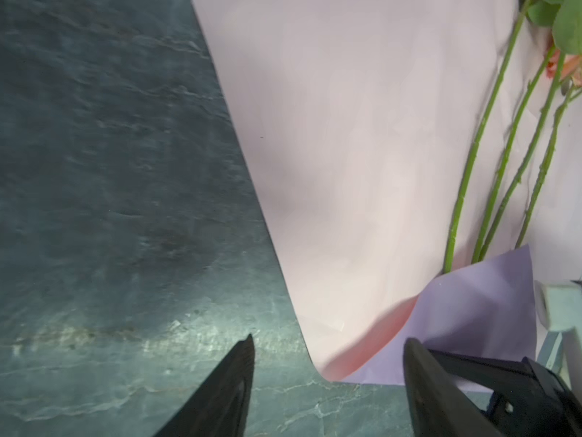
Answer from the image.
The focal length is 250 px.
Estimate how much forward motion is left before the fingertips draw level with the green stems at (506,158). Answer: Ignoring sideways offset, the green stems at (506,158) is ahead of the fingertips along the tool axis by 190 mm.
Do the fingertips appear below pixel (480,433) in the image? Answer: No.
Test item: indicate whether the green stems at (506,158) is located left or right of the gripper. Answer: Measured against the claw, the green stems at (506,158) lies right.
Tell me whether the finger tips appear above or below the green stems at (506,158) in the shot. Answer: The finger tips appear below the green stems at (506,158) in the shot.
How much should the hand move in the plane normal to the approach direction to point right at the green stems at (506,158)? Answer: The in-plane displacement from the gripper axis to the green stems at (506,158) amounts to 195 mm to the right and 22 mm up.
